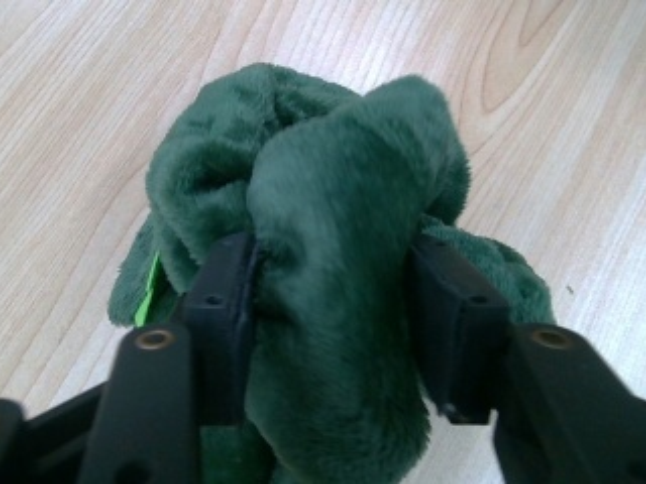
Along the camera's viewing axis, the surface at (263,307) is 0.089 meters out.
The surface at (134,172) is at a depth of 0.192 meters.
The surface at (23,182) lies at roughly 0.188 meters from the camera.
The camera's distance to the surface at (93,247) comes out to 0.186 meters.
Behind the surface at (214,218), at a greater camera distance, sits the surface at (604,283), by 0.098 meters.
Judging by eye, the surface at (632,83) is 0.215 meters from the camera.
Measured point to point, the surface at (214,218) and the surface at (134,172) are 0.113 meters apart.
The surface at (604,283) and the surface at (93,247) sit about 0.223 meters from each other.
